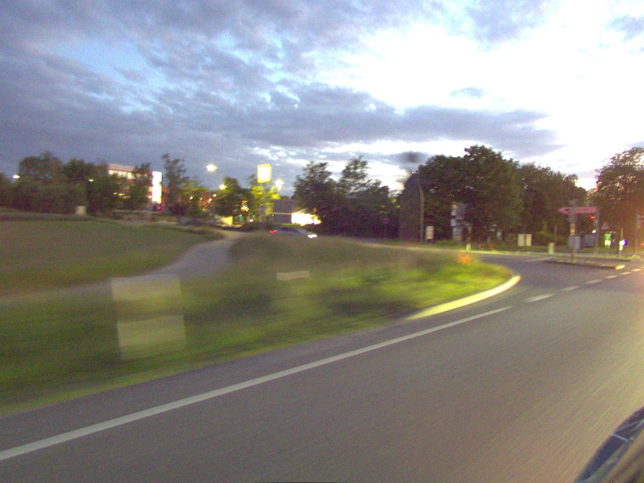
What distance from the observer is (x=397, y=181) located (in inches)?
382

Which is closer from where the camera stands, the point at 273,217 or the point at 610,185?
the point at 273,217

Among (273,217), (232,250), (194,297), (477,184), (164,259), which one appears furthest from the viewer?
(477,184)

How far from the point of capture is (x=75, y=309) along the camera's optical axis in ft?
21.3

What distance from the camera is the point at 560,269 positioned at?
1978 centimetres

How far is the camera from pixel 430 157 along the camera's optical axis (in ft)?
180

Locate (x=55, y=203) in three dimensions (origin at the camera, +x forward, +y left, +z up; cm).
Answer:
(7042, 4858, 663)

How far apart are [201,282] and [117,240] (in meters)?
21.6

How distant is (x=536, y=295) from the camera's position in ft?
34.6

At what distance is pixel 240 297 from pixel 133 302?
2.45 meters

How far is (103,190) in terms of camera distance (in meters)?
76.2

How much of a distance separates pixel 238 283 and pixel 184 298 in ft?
7.91

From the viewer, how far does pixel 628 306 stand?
9.07 metres

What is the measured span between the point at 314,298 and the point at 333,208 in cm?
5374

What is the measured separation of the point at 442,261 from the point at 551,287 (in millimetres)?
4637

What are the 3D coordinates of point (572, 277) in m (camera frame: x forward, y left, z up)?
(15.83, -9.61, -1.30)

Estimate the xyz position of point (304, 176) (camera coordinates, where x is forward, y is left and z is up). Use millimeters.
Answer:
(64474, 2803, 10207)

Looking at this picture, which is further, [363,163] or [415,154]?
[363,163]

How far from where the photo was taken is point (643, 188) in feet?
227

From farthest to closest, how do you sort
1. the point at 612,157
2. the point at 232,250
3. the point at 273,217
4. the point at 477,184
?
the point at 612,157
the point at 477,184
the point at 273,217
the point at 232,250

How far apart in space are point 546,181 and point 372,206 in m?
39.9

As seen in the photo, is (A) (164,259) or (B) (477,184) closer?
(A) (164,259)

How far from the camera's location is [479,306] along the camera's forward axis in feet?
29.1
